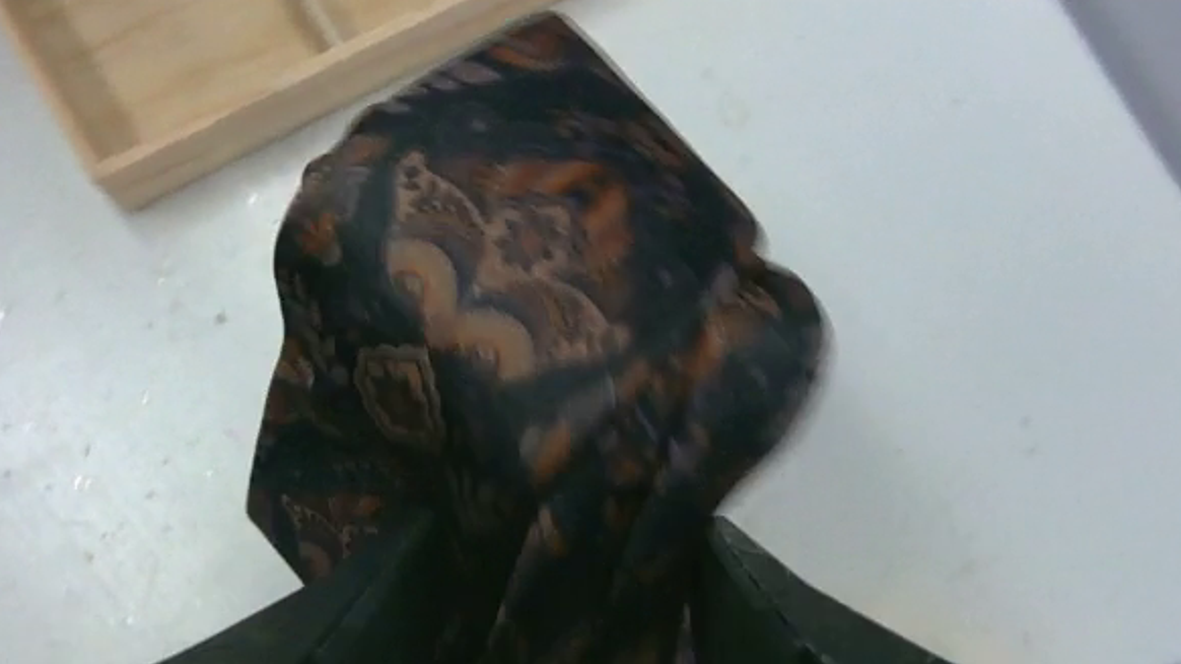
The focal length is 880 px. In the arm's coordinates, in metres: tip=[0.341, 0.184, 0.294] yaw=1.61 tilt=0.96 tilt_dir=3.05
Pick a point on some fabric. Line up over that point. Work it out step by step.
Fabric: pixel (546, 364)
Where the gripper would land: (561, 531)
Offset right in the picture ≈ -0.006 m
Offset up in the picture ≈ 0.025 m
Picture right, in the arm's axes = (cos(yaw), sin(yaw)) = (cos(1.61), sin(1.61)) = (-0.039, 0.999)
Picture up, in the arm's axes = (-sin(yaw), cos(yaw)) = (-0.999, -0.039)
Move = offset right × picture right + offset up × picture up = -0.006 × (-0.039, 0.999) + 0.025 × (-0.999, -0.039) = (-0.025, -0.007) m
New position = tip + move = (0.341, 0.184) + (-0.025, -0.007) = (0.316, 0.177) m
Distance to move = √((-0.025)² + (-0.007)²) = 0.026 m
Already lined up (within 0.02 m)? 0.026 ≥ 0.02, so no
